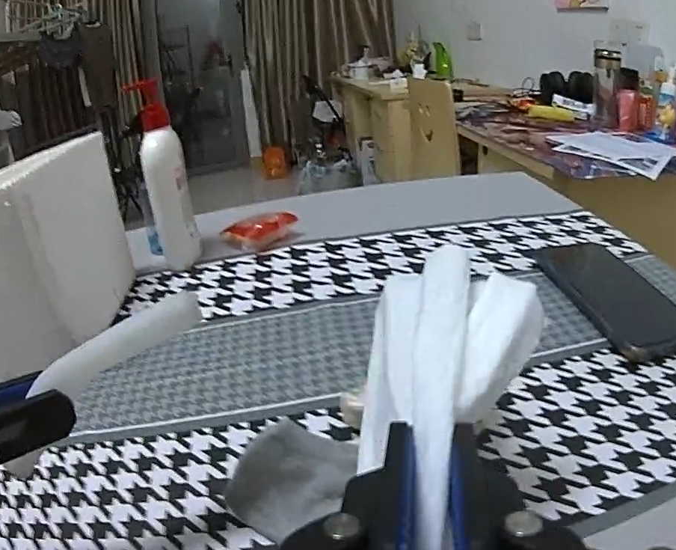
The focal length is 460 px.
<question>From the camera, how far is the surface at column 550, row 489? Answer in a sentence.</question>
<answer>That's 19.0 cm.</answer>
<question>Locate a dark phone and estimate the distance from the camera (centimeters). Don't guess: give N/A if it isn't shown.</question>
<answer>column 616, row 298, 30.4 cm</answer>
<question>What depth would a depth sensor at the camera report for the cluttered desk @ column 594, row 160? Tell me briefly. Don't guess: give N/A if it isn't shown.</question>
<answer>Maybe 69.8 cm.</answer>
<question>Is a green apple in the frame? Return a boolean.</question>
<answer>False</answer>
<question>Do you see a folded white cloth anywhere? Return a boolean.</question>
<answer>True</answer>
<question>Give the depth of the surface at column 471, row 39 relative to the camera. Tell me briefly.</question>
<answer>209.5 cm from the camera.</answer>
